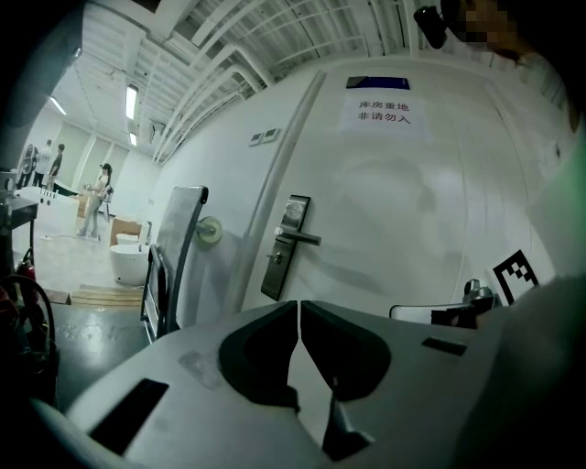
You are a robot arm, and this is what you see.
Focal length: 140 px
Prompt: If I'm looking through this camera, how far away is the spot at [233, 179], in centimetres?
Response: 69.5cm.

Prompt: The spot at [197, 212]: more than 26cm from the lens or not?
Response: Yes.

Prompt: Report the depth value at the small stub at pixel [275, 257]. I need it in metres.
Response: 0.413m.

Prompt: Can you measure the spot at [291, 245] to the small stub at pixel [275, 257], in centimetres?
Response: 6.5cm.

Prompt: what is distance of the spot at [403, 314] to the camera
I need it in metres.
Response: 0.139m.

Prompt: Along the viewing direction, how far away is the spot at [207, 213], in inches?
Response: 29.9in.

